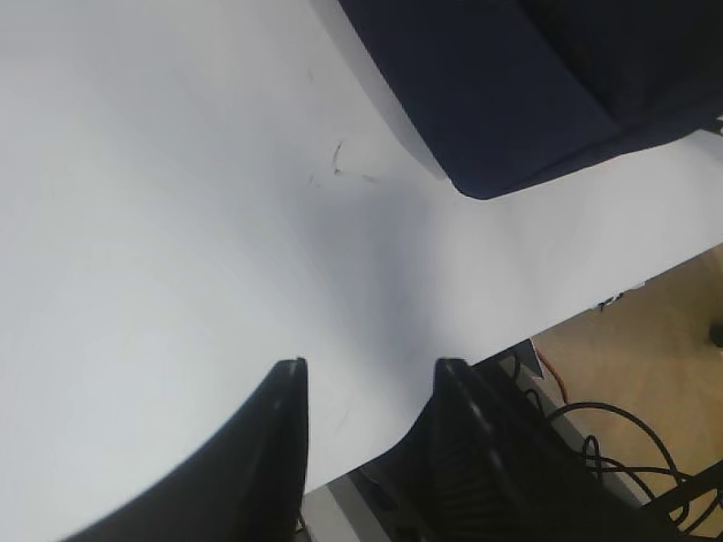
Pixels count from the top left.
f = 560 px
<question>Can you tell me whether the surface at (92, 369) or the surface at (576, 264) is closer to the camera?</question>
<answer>surface at (92, 369)</answer>
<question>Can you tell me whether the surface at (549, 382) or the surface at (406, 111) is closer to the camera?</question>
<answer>surface at (406, 111)</answer>
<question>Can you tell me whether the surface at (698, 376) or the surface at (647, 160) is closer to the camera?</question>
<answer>surface at (647, 160)</answer>
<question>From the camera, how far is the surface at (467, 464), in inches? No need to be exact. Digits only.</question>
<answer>4</answer>
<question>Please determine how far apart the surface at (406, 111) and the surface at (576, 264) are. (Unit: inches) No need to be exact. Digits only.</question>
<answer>6</answer>
